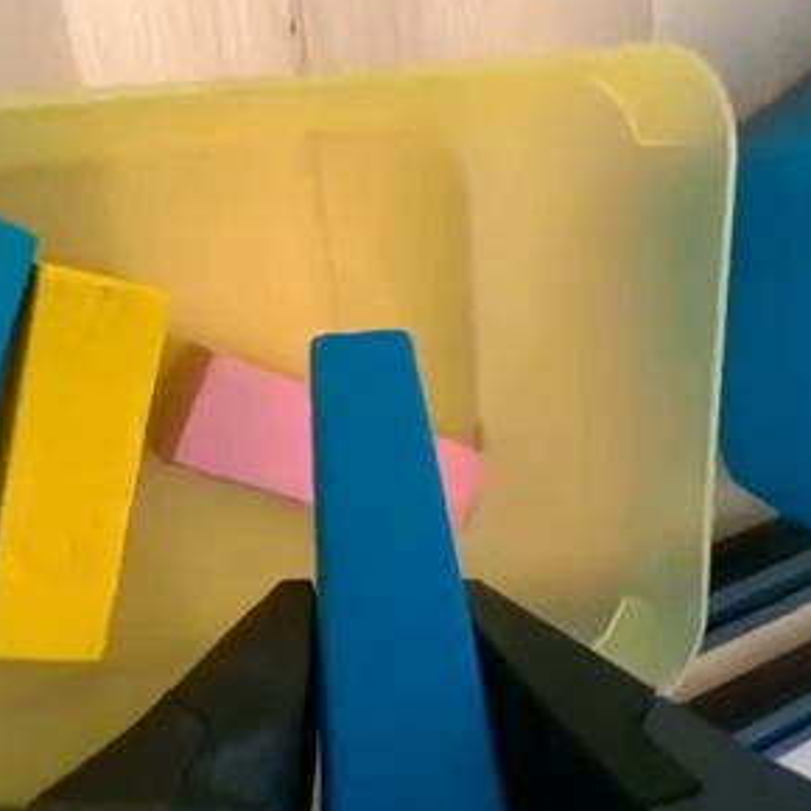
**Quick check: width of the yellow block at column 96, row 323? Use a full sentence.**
The width across the yellow block at column 96, row 323 works out to 24 millimetres.

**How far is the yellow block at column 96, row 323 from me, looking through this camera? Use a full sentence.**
The yellow block at column 96, row 323 has a depth from the camera of 162 millimetres.

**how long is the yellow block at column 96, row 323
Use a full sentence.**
The object referred to as the yellow block at column 96, row 323 is roughly 74 millimetres long.

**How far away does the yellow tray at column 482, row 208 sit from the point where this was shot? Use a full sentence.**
Relative to the camera, the yellow tray at column 482, row 208 sits at a depth of 212 millimetres.

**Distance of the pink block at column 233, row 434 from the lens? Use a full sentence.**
The distance between the lens and the pink block at column 233, row 434 is 183 millimetres.

